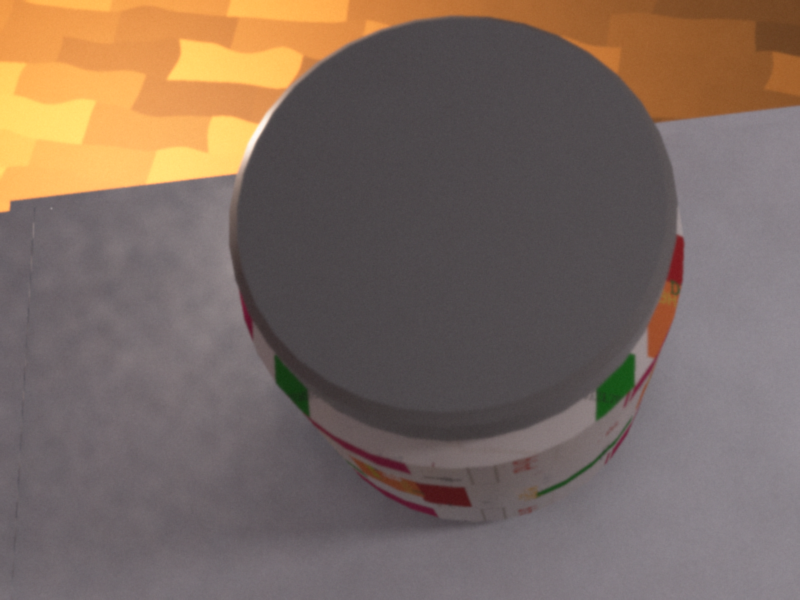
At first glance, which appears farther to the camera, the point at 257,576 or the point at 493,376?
the point at 257,576

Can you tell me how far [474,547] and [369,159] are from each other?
0.365 feet

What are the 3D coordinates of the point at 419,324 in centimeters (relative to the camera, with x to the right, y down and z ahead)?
(0.3, 0.4, 17.2)

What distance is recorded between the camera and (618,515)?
25.0 cm

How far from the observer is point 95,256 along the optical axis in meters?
0.291

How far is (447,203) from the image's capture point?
178 millimetres

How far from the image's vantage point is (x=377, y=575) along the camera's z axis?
25.2cm

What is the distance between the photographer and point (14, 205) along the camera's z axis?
300 millimetres

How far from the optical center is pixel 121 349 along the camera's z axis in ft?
0.920

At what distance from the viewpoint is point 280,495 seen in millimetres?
262

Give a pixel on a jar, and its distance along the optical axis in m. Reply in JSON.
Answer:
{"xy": [460, 260], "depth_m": 0.175}

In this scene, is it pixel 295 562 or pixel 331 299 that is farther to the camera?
pixel 295 562

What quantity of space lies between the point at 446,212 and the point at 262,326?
1.46 inches

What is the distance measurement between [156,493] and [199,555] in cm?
2.0

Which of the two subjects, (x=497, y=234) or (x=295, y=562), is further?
(x=295, y=562)

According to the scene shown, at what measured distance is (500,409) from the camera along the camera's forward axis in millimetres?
166

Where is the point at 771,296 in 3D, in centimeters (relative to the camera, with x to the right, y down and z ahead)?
(9.4, -0.1, 26.3)

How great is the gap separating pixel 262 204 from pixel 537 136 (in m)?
0.050
